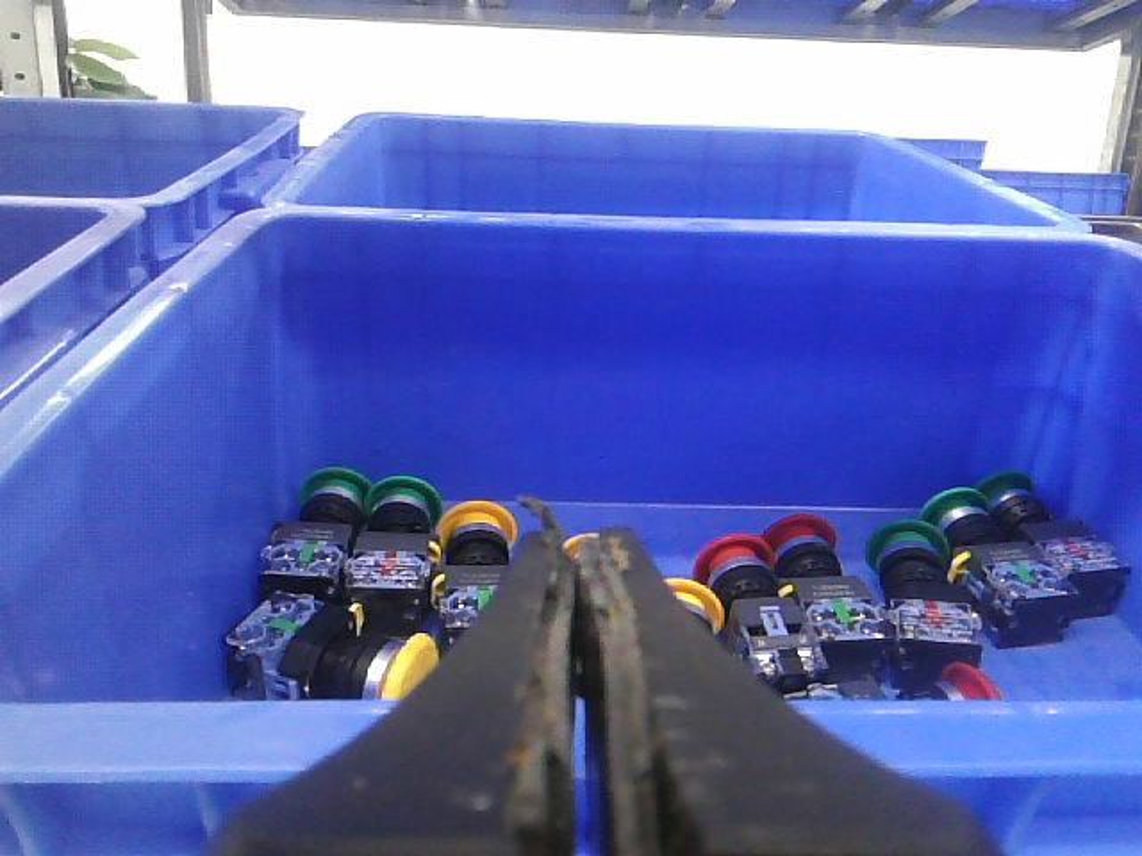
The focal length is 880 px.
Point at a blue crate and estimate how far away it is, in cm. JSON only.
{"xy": [386, 161], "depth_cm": 70.1}
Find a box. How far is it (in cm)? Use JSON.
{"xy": [243, 150], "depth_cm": 54.9}
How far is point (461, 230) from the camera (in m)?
0.411
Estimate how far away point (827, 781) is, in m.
0.060
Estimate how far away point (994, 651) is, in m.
0.394
